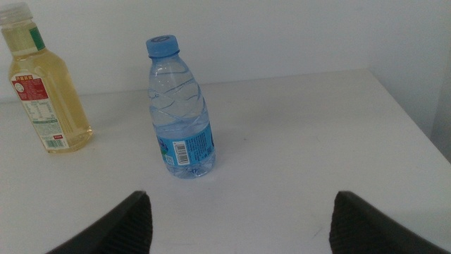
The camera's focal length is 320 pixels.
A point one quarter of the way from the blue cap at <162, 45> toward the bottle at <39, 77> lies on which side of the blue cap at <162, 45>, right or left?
Left.
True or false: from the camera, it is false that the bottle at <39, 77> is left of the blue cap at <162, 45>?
False.
